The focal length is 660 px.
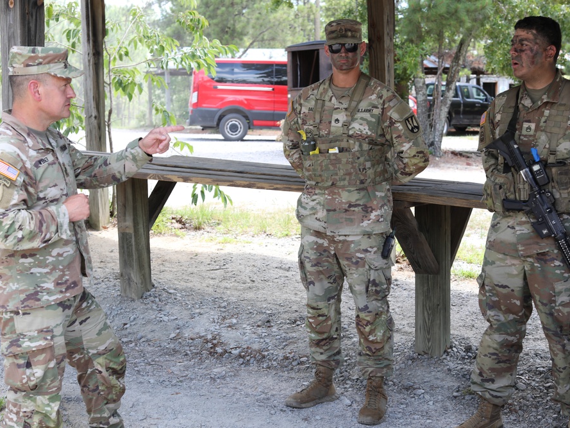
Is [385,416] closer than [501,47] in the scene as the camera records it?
Yes

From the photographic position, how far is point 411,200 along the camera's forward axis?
11.4 feet

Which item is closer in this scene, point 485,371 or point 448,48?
point 485,371

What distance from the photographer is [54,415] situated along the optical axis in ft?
8.42

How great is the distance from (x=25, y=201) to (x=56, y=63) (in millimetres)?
541

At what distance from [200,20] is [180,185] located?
3.88m

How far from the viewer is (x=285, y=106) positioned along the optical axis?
17266 millimetres

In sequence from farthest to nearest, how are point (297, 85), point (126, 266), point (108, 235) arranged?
1. point (297, 85)
2. point (108, 235)
3. point (126, 266)

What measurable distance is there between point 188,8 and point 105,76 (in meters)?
19.6

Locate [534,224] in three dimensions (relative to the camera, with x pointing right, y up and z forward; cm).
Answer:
(107, -5, 283)

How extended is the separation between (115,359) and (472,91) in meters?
18.2

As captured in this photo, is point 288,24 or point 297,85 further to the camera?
point 288,24

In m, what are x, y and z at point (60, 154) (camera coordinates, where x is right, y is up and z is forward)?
(-0.91, 0.24, 2.68)

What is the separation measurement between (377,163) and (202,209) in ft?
15.8

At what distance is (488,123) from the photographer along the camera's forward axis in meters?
3.09

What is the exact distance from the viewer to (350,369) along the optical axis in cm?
394

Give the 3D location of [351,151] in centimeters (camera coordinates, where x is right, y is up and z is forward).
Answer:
(32, 30, 325)

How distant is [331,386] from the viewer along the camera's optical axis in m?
3.57

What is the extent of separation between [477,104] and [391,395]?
16809mm

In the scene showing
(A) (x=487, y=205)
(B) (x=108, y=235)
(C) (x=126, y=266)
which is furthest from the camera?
(B) (x=108, y=235)

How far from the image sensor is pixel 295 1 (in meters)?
31.7

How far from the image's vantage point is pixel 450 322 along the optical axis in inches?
169

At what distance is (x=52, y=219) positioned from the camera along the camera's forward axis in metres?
2.39
